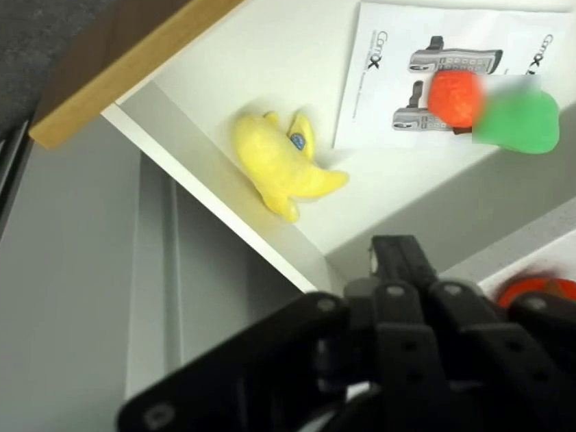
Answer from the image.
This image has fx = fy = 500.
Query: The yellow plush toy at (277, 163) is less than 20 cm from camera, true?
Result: no
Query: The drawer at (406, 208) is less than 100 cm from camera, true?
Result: yes
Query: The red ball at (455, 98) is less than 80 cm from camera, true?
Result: yes
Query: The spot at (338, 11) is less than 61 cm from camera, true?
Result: yes
